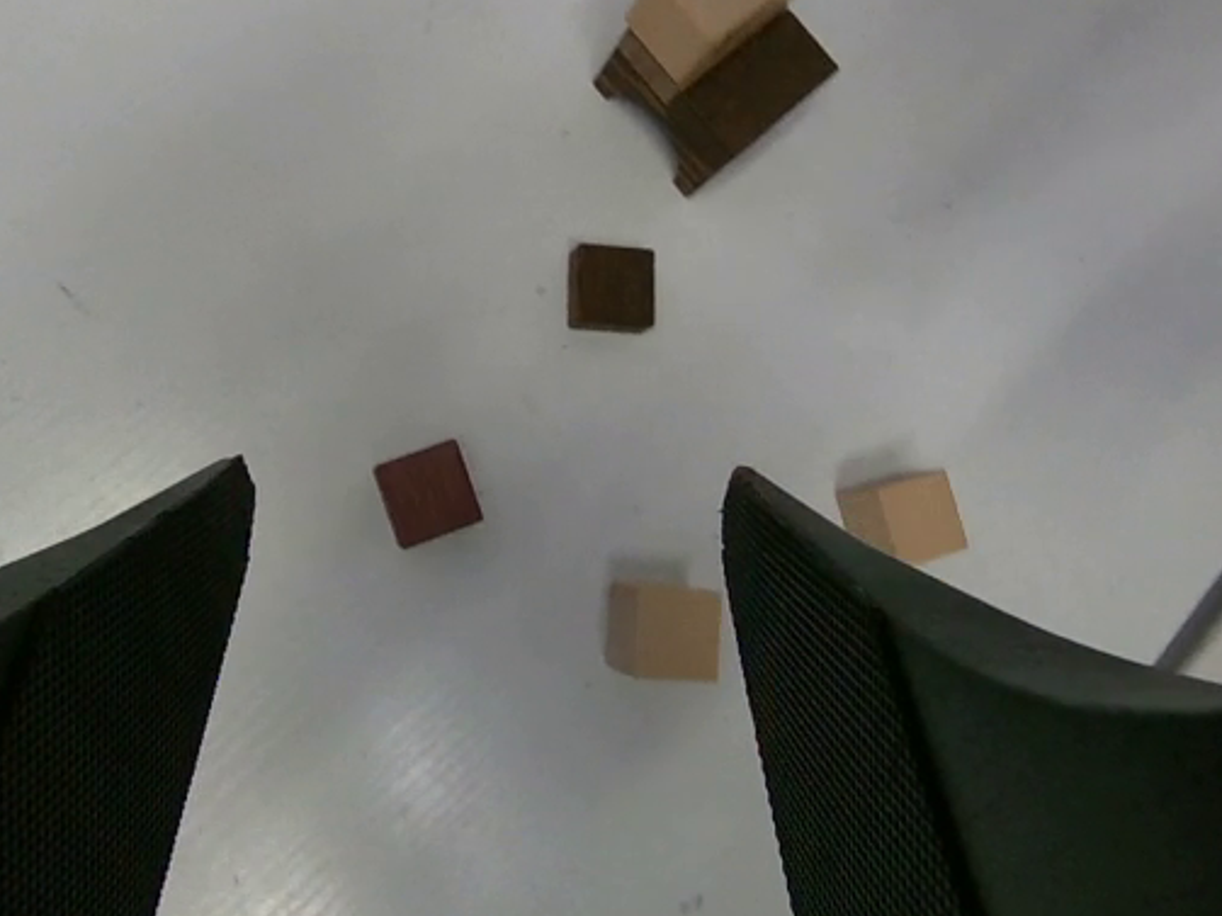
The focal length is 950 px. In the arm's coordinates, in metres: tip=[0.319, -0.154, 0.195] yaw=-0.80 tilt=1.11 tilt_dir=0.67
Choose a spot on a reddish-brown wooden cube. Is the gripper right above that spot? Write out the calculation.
Reddish-brown wooden cube: pixel (428, 494)
Where the gripper would land: (398, 531)
Offset right in the image: about 0.010 m
Offset up in the image: about 0.012 m
Image right, in the arm's axes = (cos(yaw), sin(yaw)) = (cos(-0.80), sin(-0.80)) = (0.697, -0.717)
Image up, in the arm's axes = (-sin(yaw), cos(yaw)) = (0.717, 0.697)
Move = offset right * image right + offset up * image up = 0.010 * (0.697, -0.717) + 0.012 * (0.717, 0.697) = (0.016, 0.001) m
New position = tip + move = (0.319, -0.154) + (0.016, 0.001) = (0.335, -0.153) m
Distance to move = sqrt(0.016^2 + 0.001^2) = 0.016 m
Lined up (within 0.02 m)? 0.016 < 0.02, so yes
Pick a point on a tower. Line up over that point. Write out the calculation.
Tower: pixel (717, 44)
Where the gripper would land: (398, 531)
Offset right in the image: about 0.094 m
Offset up in the image: about 0.157 m
Image right, in the arm's axes = (cos(yaw), sin(yaw)) = (cos(-0.80), sin(-0.80)) = (0.697, -0.717)
Image up, in the arm's axes = (-sin(yaw), cos(yaw)) = (0.717, 0.697)
Move = offset right * image right + offset up * image up = 0.094 * (0.697, -0.717) + 0.157 * (0.717, 0.697) = (0.178, 0.042) m
New position = tip + move = (0.319, -0.154) + (0.178, 0.042) = (0.497, -0.112) m
Distance to move = sqrt(0.178^2 + 0.042^2) = 0.183 m
Lined up already (within 0.02 m)? 0.183 >= 0.02, so no
